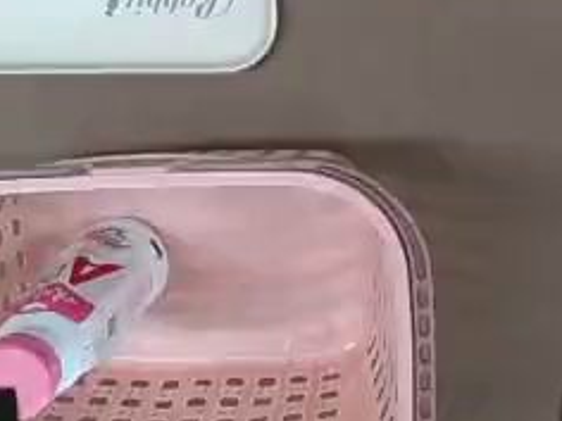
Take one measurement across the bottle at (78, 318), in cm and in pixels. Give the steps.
Real span ≈ 5.5 cm
Edge pixels: (39, 286), (116, 350)
Span in the image = sqrt((116 - 39)^2 + (350 - 286)^2) = 100 px
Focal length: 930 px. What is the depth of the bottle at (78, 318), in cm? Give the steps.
Distance from the camera = focal length * real span / span in the image = 930 * 5.5 / 100 = 51.1 cm
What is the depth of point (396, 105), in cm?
62.2
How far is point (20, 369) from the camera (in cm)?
44.6
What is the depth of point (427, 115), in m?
0.62
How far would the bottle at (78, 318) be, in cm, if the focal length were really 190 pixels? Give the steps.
Distance from the camera = focal length * real span / span in the image = 190 * 5.5 / 100 = 10.4 cm
